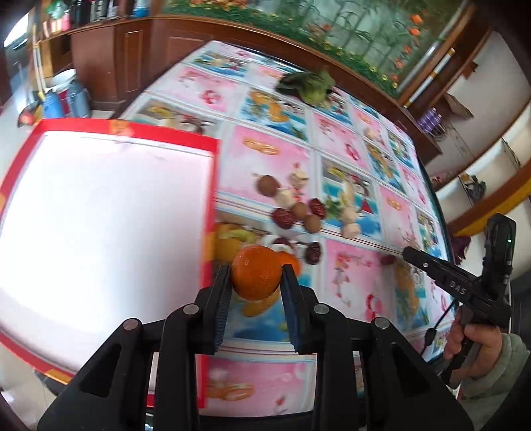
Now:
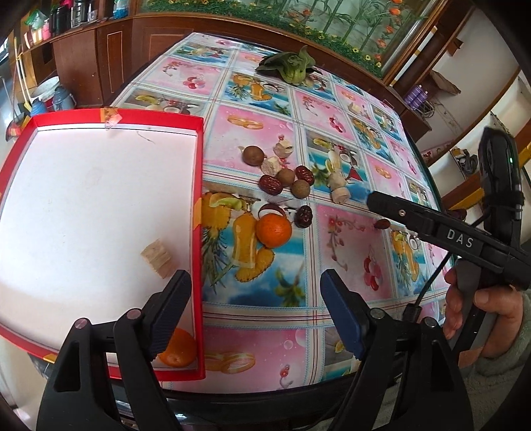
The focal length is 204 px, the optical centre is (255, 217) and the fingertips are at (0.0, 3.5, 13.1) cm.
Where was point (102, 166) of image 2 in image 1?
[110, 183]
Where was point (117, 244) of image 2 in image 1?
[125, 270]
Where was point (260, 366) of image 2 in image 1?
[258, 395]
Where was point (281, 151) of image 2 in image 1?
[296, 181]
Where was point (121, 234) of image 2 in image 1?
[129, 260]
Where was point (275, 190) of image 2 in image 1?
[287, 225]
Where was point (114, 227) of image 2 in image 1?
[122, 252]
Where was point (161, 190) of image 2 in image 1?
[171, 216]
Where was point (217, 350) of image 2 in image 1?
[219, 379]
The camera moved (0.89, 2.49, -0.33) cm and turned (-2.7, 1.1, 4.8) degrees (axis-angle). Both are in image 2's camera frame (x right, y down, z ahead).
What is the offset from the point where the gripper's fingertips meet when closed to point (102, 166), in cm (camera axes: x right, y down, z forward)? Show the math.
In image 1: (110, 183)
Lens distortion: too large to triangulate
Estimated depth ≈ 16.9 cm
Right of the camera ≈ -16.4 cm
Down from the camera ≈ -5.5 cm
Offset = (right, down, depth) − fingertips = (-16.4, -5.5, 16.9) − (0.0, 3.5, 13.1) = (-16.4, -9.0, 3.8) cm
Between the fingers? no
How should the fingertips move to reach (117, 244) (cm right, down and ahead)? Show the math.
In image 1: (125, 270)
Lens distortion: too large to triangulate
Estimated depth ≈ 14.9 cm
Right of the camera ≈ -12.0 cm
Down from the camera ≈ 2.4 cm
Offset = (right, down, depth) − fingertips = (-12.0, 2.4, 14.9) − (0.0, 3.5, 13.1) = (-12.0, -1.1, 1.8) cm
Between the fingers? no
